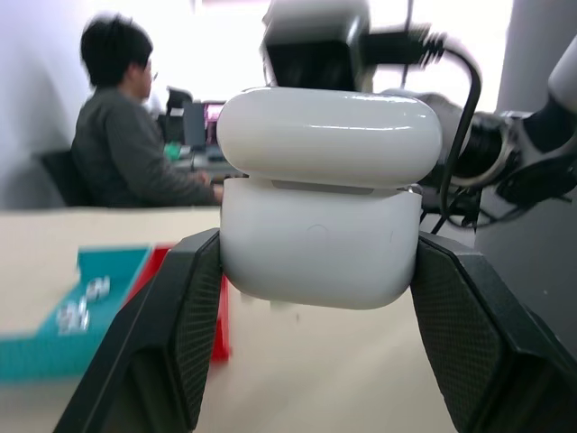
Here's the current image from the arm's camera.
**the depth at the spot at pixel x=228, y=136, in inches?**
roughly 3.2 in

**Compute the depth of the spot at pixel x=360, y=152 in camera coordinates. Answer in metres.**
roughly 0.078 m

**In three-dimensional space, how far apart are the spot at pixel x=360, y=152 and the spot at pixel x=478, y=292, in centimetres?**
roughly 3.6 cm

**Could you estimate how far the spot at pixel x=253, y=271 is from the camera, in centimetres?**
roughly 8.9 cm

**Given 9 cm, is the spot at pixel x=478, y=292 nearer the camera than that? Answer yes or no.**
yes

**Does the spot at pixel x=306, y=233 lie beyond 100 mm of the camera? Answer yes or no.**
no

